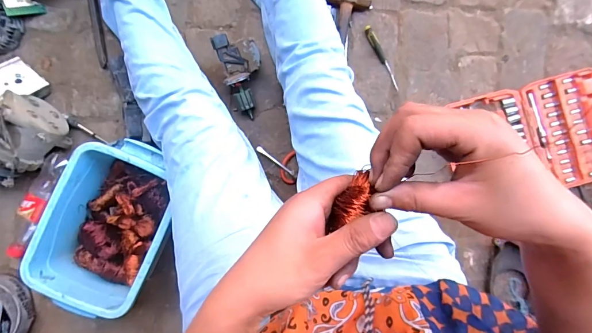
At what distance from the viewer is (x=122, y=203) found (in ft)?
2.161

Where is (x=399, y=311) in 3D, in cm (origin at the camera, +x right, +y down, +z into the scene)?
(9.4, 13.1, 31.3)

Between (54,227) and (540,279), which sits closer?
(540,279)

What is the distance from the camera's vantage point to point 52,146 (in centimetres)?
67.5

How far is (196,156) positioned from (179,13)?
39.5 cm

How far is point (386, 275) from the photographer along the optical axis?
0.411 m

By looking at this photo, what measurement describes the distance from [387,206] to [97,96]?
28.37 inches

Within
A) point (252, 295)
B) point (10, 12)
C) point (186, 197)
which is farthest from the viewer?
point (10, 12)

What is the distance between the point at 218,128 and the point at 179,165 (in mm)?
82

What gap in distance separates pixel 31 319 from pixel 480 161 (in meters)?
0.871

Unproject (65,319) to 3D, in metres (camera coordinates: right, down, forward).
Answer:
(-0.478, 0.318, 0.719)

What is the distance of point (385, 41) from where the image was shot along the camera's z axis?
76.3cm

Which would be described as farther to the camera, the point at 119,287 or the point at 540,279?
the point at 119,287

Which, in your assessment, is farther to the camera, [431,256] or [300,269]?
[431,256]

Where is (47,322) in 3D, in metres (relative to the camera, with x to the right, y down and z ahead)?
(-0.519, 0.327, 0.723)

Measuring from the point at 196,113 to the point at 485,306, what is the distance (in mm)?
456

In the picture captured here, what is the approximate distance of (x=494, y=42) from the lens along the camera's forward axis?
776 mm

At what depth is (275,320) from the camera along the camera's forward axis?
350 millimetres

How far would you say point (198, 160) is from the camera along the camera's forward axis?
517mm

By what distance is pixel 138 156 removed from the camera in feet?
2.031

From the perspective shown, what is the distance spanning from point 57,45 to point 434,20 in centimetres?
81.1

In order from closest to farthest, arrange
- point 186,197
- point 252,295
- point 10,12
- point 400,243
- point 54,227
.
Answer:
point 252,295 → point 400,243 → point 186,197 → point 54,227 → point 10,12

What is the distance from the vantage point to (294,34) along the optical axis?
1.997 ft
